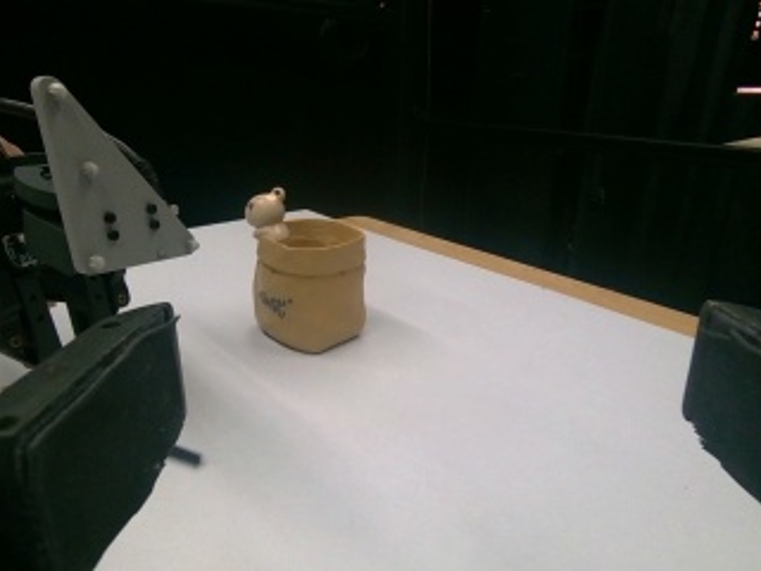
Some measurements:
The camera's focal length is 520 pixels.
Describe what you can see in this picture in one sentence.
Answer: A tan pot with a little animal figure on its rim stands on a white-covered table, with dark gripper fingers at both sides and a grey triangular plate with pale dots on the left.
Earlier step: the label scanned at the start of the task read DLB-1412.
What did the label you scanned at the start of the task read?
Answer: DLB-1412
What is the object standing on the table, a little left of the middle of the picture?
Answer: It is a tan, sack-shaped pot with a small animal figure on its rim.
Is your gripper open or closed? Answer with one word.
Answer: Open
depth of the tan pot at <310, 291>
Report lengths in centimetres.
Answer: 34.2
